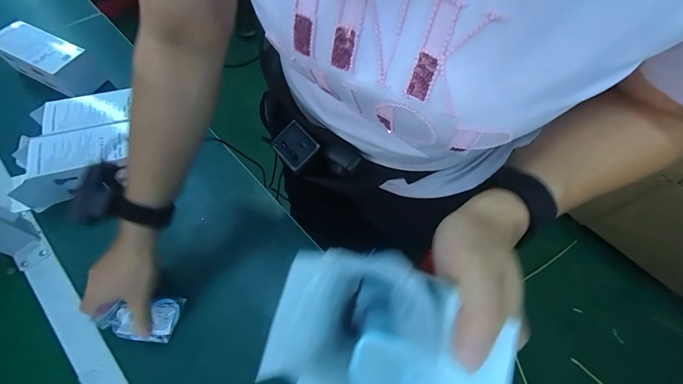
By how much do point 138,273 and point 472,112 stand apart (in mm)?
378

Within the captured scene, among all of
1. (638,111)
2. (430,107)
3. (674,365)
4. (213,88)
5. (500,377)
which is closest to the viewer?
(500,377)

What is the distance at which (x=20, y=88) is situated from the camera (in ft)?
2.032

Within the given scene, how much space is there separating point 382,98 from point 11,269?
0.582 m

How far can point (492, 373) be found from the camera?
6.10 inches

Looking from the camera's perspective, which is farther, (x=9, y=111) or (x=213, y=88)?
(x=9, y=111)

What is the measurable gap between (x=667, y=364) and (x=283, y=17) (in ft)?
8.096

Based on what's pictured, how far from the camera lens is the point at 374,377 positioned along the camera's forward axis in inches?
6.82

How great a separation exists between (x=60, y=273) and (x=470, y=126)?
56.4cm

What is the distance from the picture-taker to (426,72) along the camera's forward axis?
179mm

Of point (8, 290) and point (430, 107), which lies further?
point (8, 290)

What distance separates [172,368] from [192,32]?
40.1cm

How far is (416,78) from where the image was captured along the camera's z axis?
0.184 metres

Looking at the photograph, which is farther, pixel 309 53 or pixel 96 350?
pixel 96 350

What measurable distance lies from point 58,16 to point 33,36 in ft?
2.839

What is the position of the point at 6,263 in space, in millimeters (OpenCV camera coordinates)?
(-476, 101, 456)

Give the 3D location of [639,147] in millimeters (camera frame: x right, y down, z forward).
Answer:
(222, -33, 238)

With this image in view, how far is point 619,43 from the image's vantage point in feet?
0.476

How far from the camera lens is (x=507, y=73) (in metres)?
0.160

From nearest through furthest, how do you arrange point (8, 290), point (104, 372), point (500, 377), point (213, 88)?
point (500, 377), point (213, 88), point (104, 372), point (8, 290)

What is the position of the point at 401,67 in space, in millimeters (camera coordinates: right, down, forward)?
(35, -72, 185)

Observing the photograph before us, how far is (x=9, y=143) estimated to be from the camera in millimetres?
533

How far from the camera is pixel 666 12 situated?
13.3 centimetres
